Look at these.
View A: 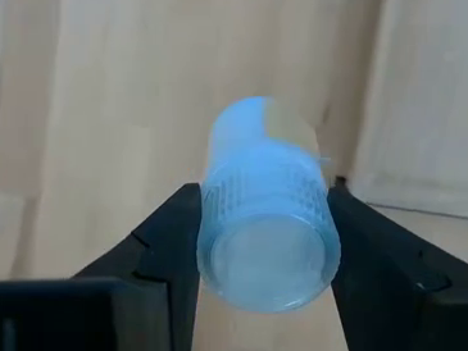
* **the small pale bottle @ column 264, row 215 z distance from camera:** 84mm
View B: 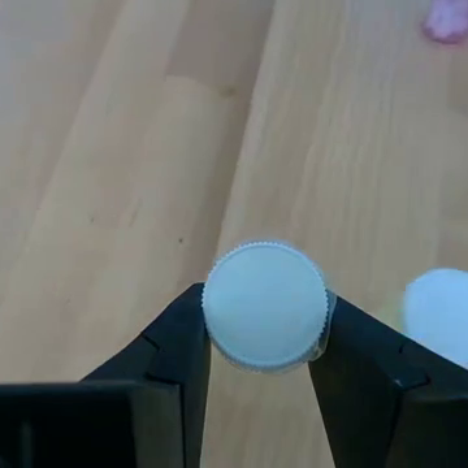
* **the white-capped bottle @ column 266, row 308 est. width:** 28mm
